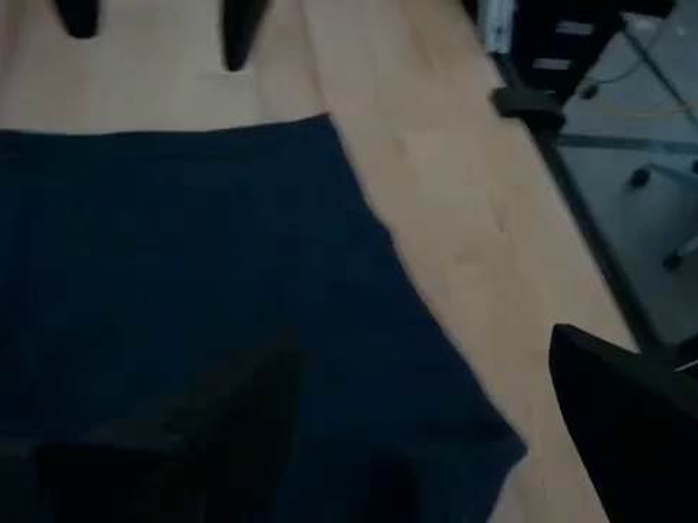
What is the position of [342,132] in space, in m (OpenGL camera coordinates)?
(-0.003, 0.081, -0.298)

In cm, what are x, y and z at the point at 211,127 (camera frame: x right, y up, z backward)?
(-7.8, 7.7, -28.0)

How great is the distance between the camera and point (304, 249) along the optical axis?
0.802ft

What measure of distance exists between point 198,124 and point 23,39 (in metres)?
0.113

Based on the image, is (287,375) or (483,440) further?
(483,440)

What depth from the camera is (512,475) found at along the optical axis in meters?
0.197

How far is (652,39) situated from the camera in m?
2.187

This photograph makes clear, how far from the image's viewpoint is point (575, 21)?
48.0 cm

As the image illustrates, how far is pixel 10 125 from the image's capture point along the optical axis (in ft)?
0.838

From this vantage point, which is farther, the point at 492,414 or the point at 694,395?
the point at 492,414

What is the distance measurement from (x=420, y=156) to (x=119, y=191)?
17.1 cm

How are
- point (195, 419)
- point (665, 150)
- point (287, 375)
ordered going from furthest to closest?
point (665, 150) → point (287, 375) → point (195, 419)

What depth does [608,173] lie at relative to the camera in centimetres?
160.4

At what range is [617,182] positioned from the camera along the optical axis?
1586 millimetres

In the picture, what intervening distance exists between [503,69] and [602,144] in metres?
1.578

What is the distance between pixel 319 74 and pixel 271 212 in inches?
4.96

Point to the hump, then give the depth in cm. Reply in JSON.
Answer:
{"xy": [422, 435], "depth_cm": 20.1}

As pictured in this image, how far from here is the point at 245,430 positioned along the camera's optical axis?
0.240 ft
